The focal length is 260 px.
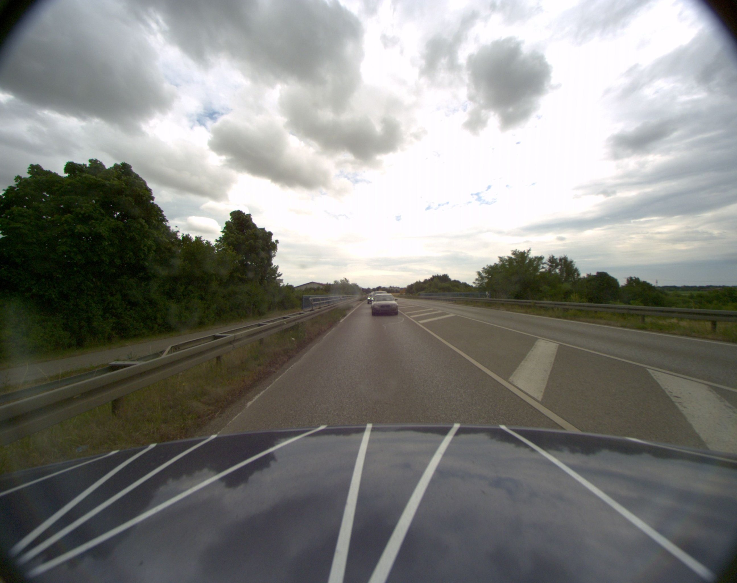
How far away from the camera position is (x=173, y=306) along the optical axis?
39.9 feet

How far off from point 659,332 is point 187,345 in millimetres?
15989

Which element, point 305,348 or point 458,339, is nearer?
point 305,348

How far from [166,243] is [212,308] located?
375 cm

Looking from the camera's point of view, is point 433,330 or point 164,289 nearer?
point 433,330

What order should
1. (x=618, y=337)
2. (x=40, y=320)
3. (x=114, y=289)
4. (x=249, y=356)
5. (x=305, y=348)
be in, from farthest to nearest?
(x=114, y=289) > (x=40, y=320) > (x=618, y=337) > (x=305, y=348) > (x=249, y=356)

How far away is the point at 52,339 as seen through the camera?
8.76 metres

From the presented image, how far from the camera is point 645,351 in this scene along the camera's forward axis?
645 cm

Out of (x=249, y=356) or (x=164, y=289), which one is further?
(x=164, y=289)

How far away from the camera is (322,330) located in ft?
34.1

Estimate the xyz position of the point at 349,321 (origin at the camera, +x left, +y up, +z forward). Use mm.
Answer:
(1185, -1561, 14838)

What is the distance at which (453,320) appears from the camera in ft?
45.7

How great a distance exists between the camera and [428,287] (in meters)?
73.6

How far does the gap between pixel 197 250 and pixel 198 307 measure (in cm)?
307

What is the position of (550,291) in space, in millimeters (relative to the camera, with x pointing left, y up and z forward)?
(-13401, 251, 19154)

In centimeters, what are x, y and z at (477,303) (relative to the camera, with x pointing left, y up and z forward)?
(-1022, -87, 2466)

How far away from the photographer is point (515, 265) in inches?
876

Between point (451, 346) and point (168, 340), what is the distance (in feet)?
36.2

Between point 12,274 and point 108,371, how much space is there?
5806mm

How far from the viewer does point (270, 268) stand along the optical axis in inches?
835

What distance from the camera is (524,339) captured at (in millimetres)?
8260

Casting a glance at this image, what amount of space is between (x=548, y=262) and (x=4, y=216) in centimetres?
3301

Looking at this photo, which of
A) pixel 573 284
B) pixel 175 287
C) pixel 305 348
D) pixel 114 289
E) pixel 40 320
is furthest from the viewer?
pixel 573 284
